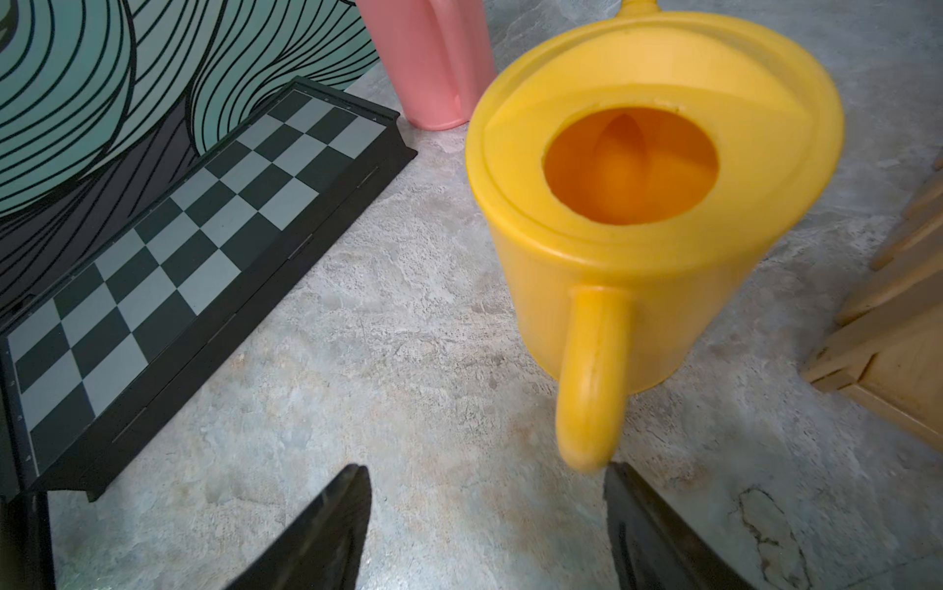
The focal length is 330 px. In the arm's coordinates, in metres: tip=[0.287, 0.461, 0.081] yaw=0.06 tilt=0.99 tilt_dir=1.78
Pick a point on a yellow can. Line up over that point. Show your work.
Yellow can: pixel (646, 249)
Spot straight below the gripper: (516, 484)
Offset right in the picture ≈ 0.048 m
Offset up in the picture ≈ 0.043 m
Picture right, in the arm's axes = (cos(yaw), sin(yaw)) = (cos(0.06), sin(0.06)) = (0.998, 0.060)
Picture up, in the arm's axes = (-sin(yaw), cos(yaw)) = (-0.060, 0.998)
Move = offset right · picture right + offset up · picture up = 0.048 · (0.998, 0.060) + 0.043 · (-0.060, 0.998) = (0.045, 0.046) m
Target = tip + move = (0.287, 0.461) + (0.045, 0.046) = (0.332, 0.507) m
Length of the move = √(0.045² + 0.046²) = 0.064 m
Lined up to begin with (within 0.02 m)? 0.064 ≥ 0.02, so no
